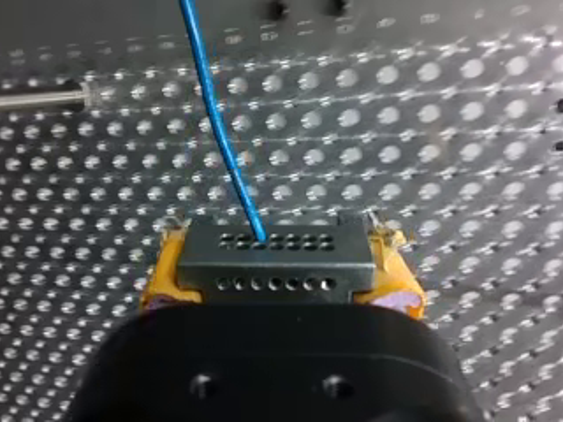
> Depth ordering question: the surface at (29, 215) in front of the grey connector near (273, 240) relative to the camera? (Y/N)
N
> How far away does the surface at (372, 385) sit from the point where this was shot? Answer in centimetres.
7.5 centimetres
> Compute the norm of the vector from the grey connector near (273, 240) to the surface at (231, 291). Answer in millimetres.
17 millimetres
